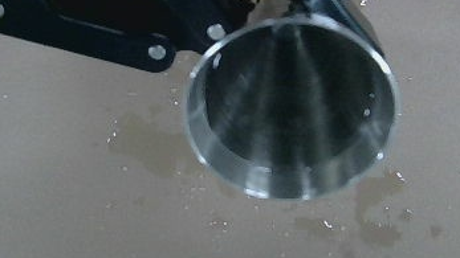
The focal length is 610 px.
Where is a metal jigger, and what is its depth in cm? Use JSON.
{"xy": [293, 99], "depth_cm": 15.8}
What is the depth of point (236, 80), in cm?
15.7
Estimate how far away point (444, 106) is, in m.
0.369
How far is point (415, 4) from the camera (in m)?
0.350
